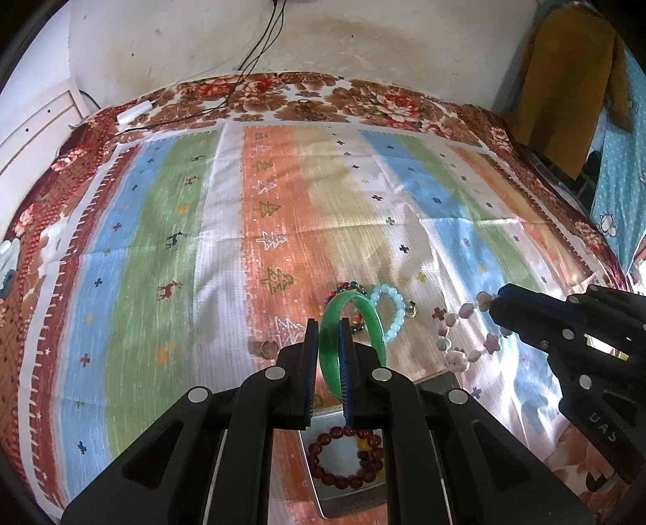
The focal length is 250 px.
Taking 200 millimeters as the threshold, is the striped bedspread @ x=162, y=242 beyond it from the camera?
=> yes
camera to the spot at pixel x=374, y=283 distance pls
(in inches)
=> 12.5 inches
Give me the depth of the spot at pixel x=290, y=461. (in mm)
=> 175 millimeters
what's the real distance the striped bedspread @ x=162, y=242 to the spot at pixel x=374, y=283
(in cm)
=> 30.6 centimeters
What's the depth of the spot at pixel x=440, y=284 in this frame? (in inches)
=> 12.9 inches
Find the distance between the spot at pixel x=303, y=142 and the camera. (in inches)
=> 20.7 inches
